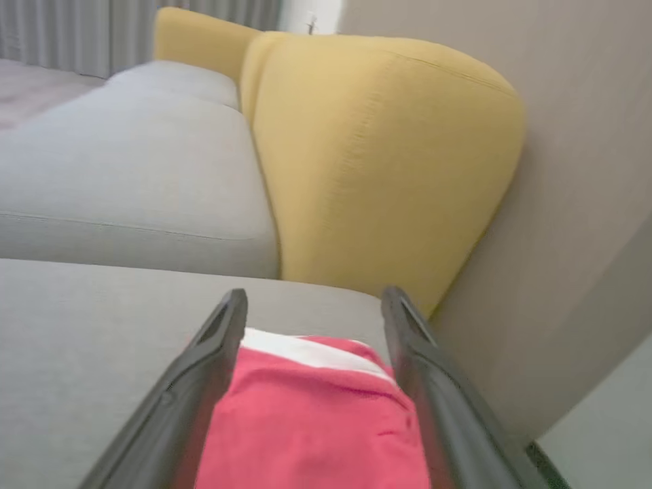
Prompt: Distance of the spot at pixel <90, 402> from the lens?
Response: It's roughly 21.2 centimetres from the lens.

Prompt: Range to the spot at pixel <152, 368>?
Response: About 25.0 centimetres from the camera.

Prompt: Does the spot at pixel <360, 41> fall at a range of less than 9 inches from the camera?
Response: No.

